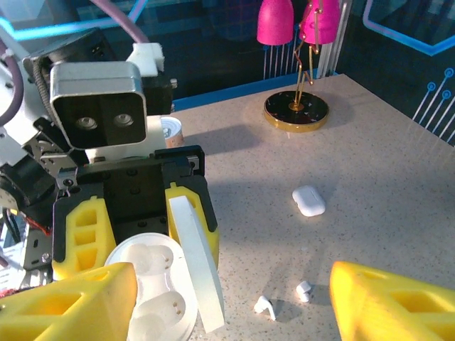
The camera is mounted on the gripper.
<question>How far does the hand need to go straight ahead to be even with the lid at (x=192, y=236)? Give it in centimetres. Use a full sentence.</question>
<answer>Depth-wise, along the approach, the lid at (x=192, y=236) lies in front of the fingers by 2.5 centimetres.</answer>
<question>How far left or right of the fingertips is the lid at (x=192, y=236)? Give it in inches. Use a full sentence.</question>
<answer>The side-to-side move that centers the gripper on the lid at (x=192, y=236) is 0.7 inches to the left.</answer>
